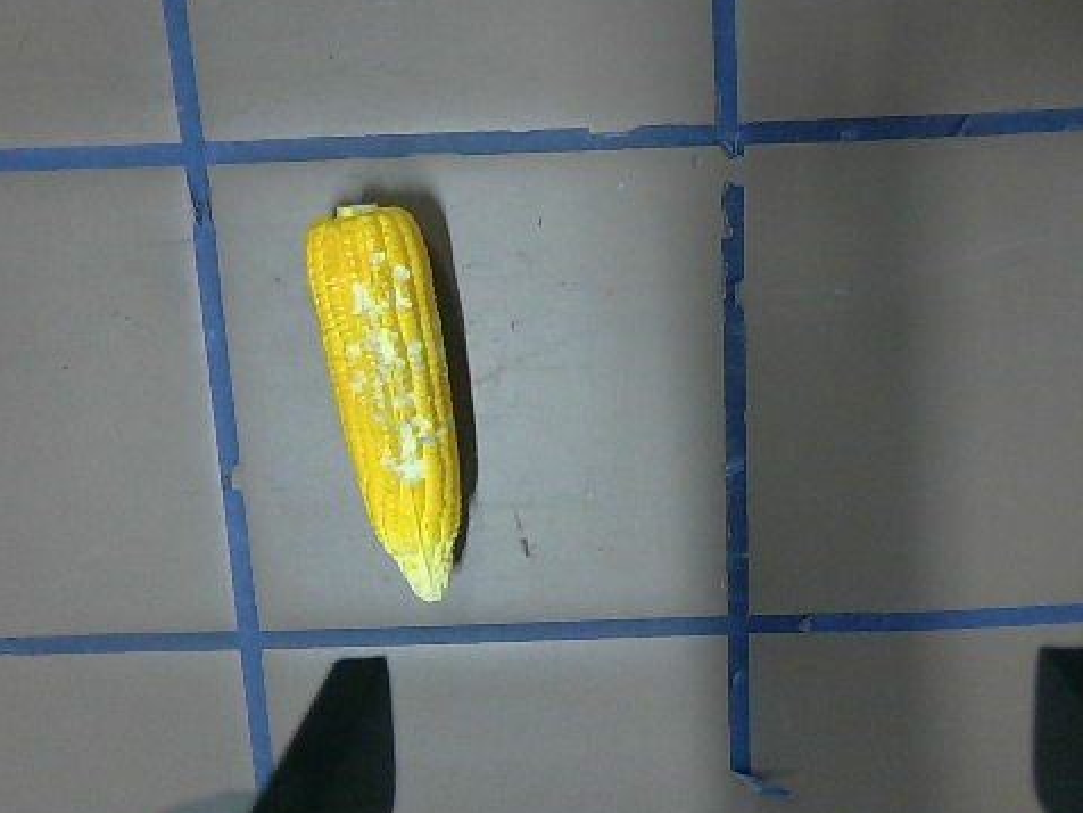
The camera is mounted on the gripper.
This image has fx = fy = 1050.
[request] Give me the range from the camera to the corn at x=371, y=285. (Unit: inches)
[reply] Approximately 17.6 in
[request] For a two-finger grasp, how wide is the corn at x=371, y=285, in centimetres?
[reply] Approximately 4.8 cm
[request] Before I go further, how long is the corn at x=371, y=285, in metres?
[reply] Approximately 0.185 m
